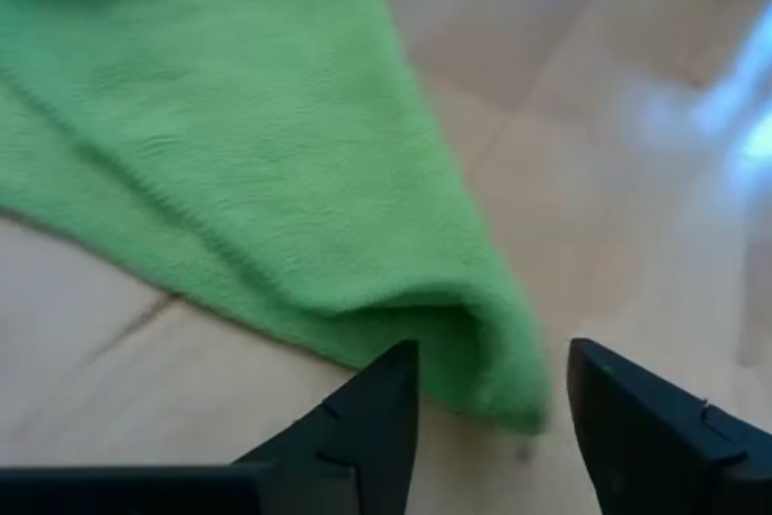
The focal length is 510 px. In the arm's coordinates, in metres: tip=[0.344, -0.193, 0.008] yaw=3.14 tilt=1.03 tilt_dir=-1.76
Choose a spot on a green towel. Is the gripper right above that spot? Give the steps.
Green towel: pixel (151, 170)
Going straight down, the gripper lands at: (485, 371)
Error right in the picture ≈ -0.083 m
Error up in the picture ≈ 0.046 m
Picture right, in the arm's axes = (cos(yaw), sin(yaw)) = (cos(3.14), sin(3.14)) = (-1.000, 0.002)
Picture up, in the arm's axes = (-sin(yaw), cos(yaw)) = (-0.002, -1.000)
Move = error right * picture right + error up * picture up = -0.083 * (-1.000, 0.002) + 0.046 * (-0.002, -1.000) = (0.083, -0.046) m
Target = tip + move = (0.344, -0.193) + (0.083, -0.046) = (0.427, -0.239) m
Length of the move = sqrt(0.083^2 + (-0.046)^2) = 0.095 m
Lined up (within 0.02 m)? 0.095 >= 0.02, so no
